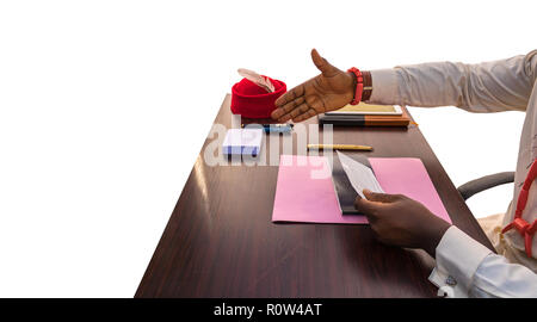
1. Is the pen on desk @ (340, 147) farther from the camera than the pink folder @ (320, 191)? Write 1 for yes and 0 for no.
1
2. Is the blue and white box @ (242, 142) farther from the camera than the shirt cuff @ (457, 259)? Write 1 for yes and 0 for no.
1
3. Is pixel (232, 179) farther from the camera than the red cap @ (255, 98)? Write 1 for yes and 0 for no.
0
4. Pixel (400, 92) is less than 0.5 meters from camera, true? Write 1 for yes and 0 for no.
0
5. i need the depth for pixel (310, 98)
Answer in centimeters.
That's 99.5 centimeters.
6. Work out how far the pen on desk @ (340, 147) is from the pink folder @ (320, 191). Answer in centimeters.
Looks like 19.2 centimeters.
